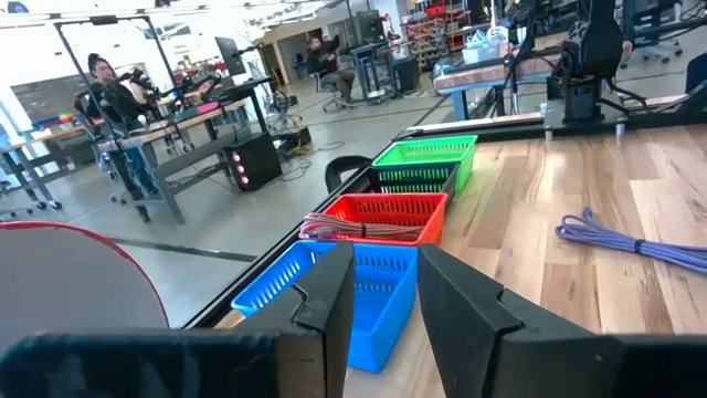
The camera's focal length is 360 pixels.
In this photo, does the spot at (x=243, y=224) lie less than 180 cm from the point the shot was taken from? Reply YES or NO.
NO
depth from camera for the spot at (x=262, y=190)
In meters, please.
Approximately 3.836 m
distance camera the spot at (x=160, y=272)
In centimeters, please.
Approximately 274.5 cm
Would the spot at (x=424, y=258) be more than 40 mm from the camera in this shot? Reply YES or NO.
YES
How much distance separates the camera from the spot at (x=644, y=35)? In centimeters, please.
Approximately 162.3 cm
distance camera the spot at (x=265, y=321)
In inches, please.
Approximately 2.4 in
